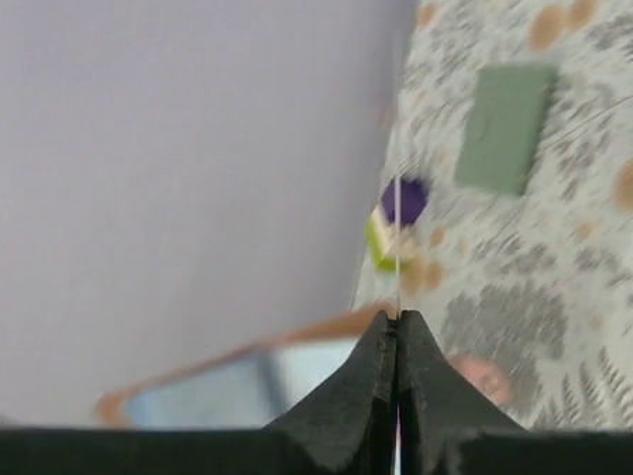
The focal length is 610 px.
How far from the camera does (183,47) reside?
721 millimetres

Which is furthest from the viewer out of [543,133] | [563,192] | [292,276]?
[292,276]

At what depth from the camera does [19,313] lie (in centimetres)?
70.2

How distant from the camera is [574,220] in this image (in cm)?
41.6

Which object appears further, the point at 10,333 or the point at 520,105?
the point at 10,333

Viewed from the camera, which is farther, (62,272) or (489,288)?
(62,272)

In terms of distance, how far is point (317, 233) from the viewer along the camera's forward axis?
80.6 centimetres

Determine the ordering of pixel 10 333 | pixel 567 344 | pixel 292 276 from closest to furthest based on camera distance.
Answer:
pixel 567 344 → pixel 10 333 → pixel 292 276

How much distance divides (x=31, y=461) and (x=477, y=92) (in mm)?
527

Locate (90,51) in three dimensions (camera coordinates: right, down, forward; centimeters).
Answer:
(-23.7, -19.8, 69.0)

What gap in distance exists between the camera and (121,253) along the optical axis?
72.9 centimetres

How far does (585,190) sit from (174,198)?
19.01 inches

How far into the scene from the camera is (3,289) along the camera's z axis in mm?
695

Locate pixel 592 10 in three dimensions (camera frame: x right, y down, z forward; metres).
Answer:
(0.208, -0.172, 0.437)

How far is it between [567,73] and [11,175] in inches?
22.08

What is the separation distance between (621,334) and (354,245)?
1.593 ft

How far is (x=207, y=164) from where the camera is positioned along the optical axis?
2.453 ft

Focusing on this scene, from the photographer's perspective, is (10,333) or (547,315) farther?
(10,333)

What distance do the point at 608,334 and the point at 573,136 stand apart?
153 mm

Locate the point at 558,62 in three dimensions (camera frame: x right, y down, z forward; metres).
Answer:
(0.191, -0.138, 0.462)

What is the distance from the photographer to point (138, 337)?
0.75 metres

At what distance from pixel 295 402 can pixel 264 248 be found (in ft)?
1.61

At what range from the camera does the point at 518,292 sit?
45.8 cm
